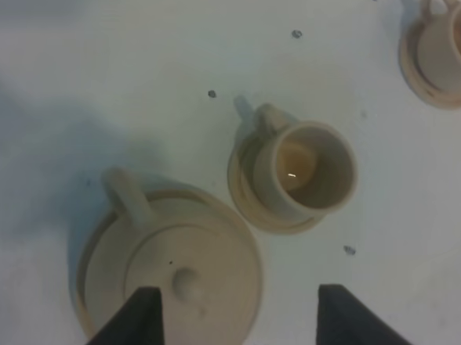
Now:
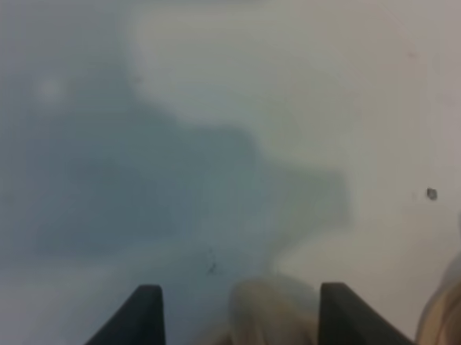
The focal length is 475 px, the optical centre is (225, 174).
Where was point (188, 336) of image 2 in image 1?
[91, 217]
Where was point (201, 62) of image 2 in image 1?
[37, 47]
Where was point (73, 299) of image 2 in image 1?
[9, 219]
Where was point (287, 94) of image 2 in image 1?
[103, 49]
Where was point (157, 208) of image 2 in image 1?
[42, 148]
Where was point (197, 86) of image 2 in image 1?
[40, 63]
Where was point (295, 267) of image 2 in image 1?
[147, 156]
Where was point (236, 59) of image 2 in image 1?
[60, 37]
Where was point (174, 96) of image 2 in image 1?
[27, 75]
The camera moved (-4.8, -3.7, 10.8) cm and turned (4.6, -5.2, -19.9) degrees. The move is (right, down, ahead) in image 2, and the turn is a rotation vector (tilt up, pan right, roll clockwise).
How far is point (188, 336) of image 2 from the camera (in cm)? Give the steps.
In image 1: (91, 217)
Lens distortion: small
Corrected for the turn = (91, 217) rotated by (-4.6, 5.2, 19.9) degrees = (122, 213)
Disparity in y = 213 − 336 = -123 px
Pixels from centre = 213 − 174 = 39 px
Depth = (focal length × move down − pixels from centre × move ahead) / disparity = (475 × (-3.7) − 39 × 10.8) / (-123) = (-1757.5 − 421.2) / (-123) = -2178.7 / (-123) = 17.7 cm
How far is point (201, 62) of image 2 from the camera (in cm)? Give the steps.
In image 1: (37, 47)
Lens distortion: small
Corrected for the turn = (37, 47) rotated by (-4.6, 5.2, 19.9) degrees = (133, 43)
Disparity in x = 133 − 201 = -68 px
Pixels from centre = 133 − 225 = -92 px
Depth = (focal length × move right − pixels from centre × move ahead) / disparity = (475 × (-4.8) − (-92) × 10.8) / (-68) = (-2280 − (-993.6)) / (-68) = -1286.4 / (-68) = 18.9 cm
